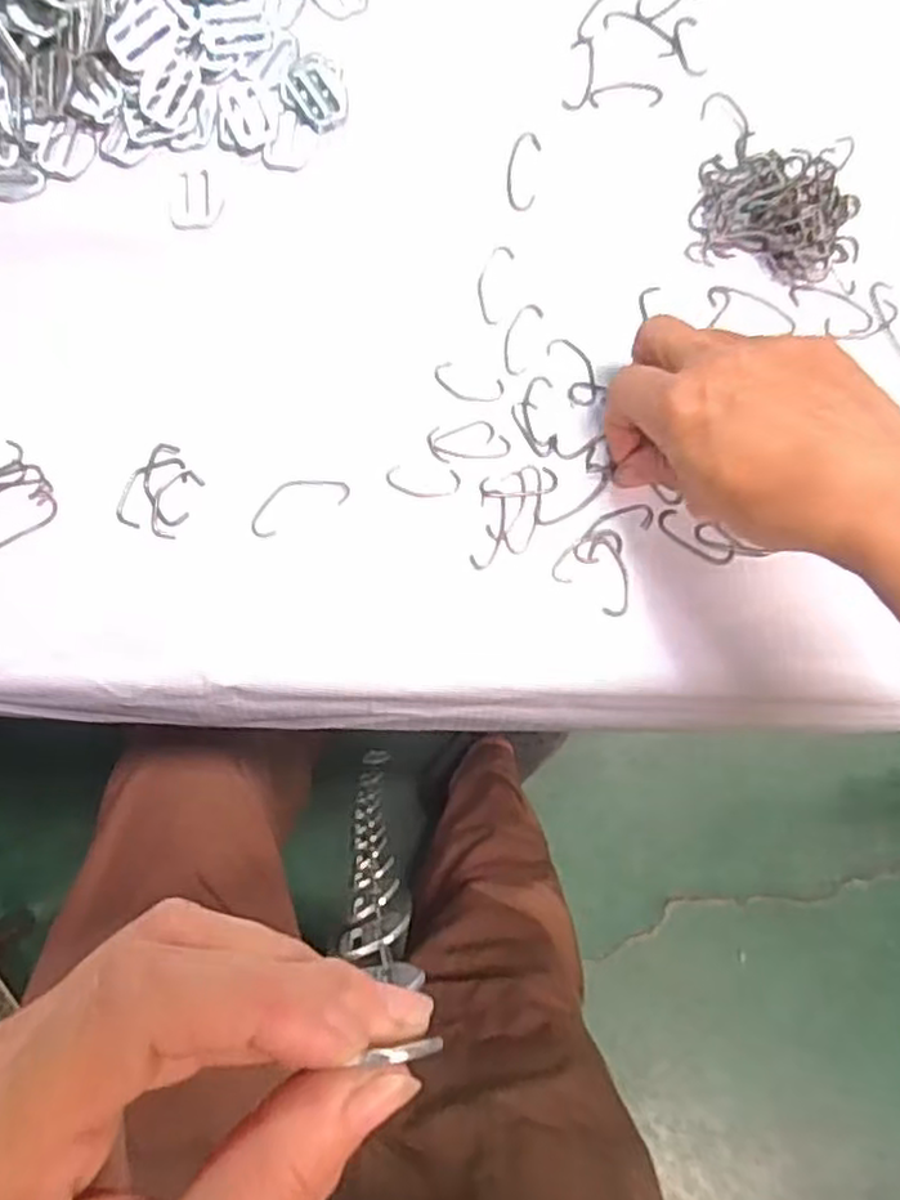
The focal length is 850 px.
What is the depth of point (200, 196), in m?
0.39
